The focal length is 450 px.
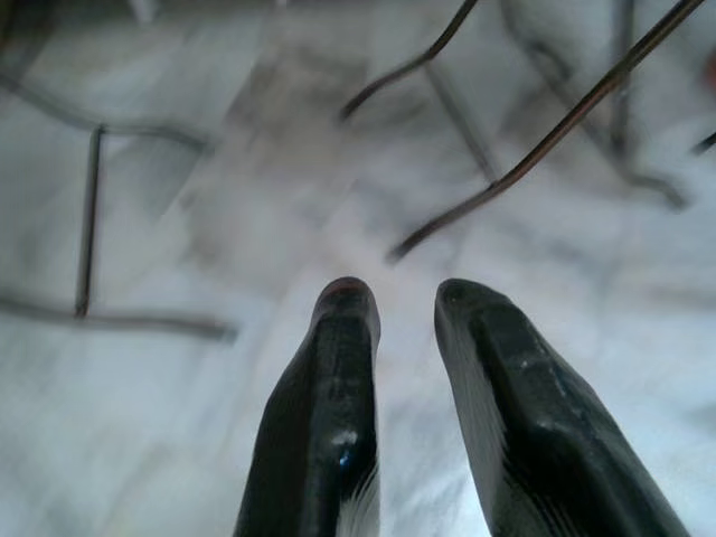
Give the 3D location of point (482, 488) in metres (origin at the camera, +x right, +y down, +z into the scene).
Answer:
(0.022, 0.039, 0.079)

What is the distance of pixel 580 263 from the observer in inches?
33.85

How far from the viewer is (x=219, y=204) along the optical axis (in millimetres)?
934

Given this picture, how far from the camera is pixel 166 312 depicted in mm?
826

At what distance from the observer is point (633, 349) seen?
795 millimetres

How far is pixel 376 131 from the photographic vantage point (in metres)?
1.04

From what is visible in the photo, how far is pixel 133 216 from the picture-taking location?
92.0 centimetres

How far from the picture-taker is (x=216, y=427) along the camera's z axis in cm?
74.2

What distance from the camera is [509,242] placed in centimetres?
88.0

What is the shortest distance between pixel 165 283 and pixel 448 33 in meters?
0.75

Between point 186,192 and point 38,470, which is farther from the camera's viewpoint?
point 186,192

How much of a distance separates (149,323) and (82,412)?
0.607 feet

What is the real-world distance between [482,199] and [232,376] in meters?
0.52

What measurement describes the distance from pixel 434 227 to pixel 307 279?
0.25 m

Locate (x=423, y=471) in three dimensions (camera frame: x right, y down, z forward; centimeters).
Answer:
(10.2, 31.2, 68.3)

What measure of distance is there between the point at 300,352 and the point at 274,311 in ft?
2.50

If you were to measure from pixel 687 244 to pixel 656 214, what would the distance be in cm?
8.2

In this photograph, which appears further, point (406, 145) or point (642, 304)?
point (406, 145)

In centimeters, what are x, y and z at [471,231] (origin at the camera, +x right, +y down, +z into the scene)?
(22.8, -6.8, 89.1)

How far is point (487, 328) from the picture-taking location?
0.231 feet

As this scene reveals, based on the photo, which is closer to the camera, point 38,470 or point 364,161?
point 38,470
